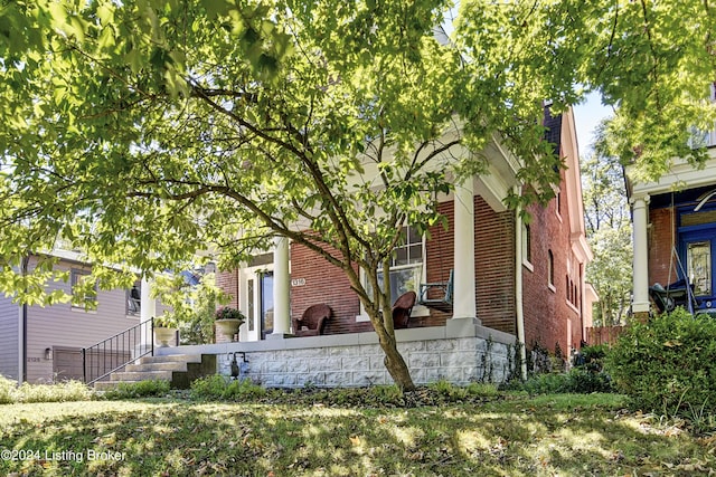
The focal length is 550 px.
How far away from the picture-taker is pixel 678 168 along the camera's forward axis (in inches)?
460

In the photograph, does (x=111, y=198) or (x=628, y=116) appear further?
(x=628, y=116)

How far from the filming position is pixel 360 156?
966 cm

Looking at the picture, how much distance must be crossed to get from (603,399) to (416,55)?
4552 mm

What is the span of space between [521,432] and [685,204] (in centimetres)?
1023

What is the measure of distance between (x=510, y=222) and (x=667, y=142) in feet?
12.6

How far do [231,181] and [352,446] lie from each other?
13.7 ft

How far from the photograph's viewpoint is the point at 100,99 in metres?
4.80

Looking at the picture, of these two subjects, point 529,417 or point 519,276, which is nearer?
point 529,417

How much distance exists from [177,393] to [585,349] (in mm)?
8415

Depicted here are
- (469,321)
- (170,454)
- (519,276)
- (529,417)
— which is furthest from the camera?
(519,276)

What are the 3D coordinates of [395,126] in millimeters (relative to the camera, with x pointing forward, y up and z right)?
(6199, 1264, 423)

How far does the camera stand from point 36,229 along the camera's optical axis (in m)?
5.84

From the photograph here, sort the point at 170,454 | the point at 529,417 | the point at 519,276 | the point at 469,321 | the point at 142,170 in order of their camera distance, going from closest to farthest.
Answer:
the point at 170,454
the point at 529,417
the point at 142,170
the point at 469,321
the point at 519,276

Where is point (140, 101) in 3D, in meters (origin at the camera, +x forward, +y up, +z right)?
(5.36, 1.34, -2.13)

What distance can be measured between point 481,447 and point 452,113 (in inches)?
194

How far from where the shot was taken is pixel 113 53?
11.4 feet

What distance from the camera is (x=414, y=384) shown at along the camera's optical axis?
834 centimetres

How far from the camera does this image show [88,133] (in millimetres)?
5105

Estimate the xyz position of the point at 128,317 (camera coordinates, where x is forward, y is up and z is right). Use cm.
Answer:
(1966, -284, -823)

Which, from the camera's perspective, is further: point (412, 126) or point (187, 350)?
point (187, 350)

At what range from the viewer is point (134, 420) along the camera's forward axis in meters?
5.80

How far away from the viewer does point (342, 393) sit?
800 centimetres
